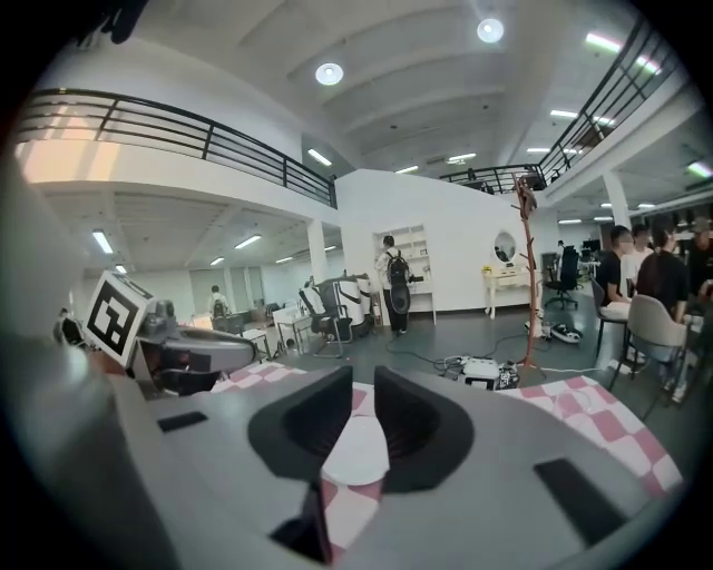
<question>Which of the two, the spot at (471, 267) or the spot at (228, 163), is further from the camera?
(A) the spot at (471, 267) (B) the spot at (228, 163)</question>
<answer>(A) the spot at (471, 267)</answer>
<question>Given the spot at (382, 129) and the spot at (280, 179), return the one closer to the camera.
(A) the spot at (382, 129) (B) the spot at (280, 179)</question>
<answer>(B) the spot at (280, 179)</answer>
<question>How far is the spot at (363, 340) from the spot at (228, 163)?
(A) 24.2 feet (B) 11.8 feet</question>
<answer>(B) 11.8 feet</answer>
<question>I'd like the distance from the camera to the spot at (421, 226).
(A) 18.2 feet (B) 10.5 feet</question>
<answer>(B) 10.5 feet</answer>
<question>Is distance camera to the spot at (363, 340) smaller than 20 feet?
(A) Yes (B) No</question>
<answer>(A) Yes</answer>
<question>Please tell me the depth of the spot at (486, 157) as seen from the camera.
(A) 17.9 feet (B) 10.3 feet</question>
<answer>(A) 17.9 feet</answer>
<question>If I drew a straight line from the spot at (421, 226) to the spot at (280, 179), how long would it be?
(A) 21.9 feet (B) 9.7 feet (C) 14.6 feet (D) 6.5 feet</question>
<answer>(B) 9.7 feet</answer>
